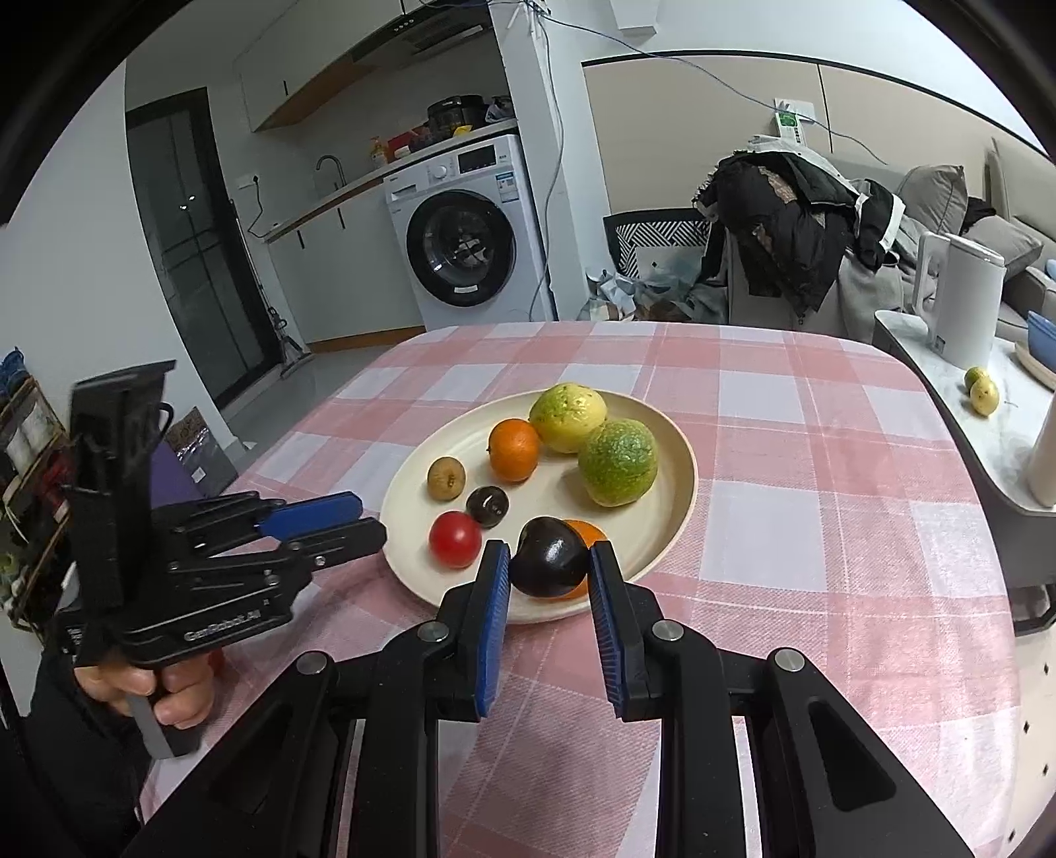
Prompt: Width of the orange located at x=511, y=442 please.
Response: Maybe 0.03 metres.

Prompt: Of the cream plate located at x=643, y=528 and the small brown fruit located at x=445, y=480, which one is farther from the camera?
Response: The farther one is the small brown fruit.

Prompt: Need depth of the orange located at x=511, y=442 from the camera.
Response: I'd say 0.25 metres.

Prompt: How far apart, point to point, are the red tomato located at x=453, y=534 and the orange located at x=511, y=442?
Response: About 0.07 metres apart.

